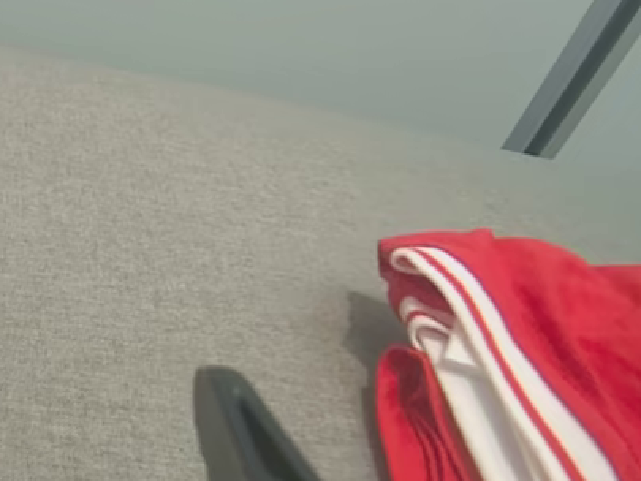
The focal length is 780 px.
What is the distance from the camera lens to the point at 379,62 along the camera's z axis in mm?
821

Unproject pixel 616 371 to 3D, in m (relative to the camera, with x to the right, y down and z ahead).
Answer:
(0.079, 0.038, 0.248)

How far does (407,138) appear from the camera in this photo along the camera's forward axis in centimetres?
48.6

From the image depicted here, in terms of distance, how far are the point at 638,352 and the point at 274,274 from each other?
11.2cm

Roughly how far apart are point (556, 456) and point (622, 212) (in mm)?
313

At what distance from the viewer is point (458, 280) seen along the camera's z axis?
0.253m

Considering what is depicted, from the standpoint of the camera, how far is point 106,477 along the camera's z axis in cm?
18.9

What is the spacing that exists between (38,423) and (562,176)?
0.402 metres

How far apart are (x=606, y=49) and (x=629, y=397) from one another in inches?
28.10

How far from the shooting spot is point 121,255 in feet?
0.872

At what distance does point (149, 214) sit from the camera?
11.65 inches

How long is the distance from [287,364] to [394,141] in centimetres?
24.4

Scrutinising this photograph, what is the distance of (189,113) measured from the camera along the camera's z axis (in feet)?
1.326

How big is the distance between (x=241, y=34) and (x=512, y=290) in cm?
55.2

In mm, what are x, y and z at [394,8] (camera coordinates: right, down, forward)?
(61, -210, 794)

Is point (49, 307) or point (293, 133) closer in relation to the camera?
point (49, 307)

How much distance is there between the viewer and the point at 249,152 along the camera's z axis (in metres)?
0.382

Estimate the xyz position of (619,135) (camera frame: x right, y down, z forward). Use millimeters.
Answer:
(299, -105, 965)

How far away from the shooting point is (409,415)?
0.245m
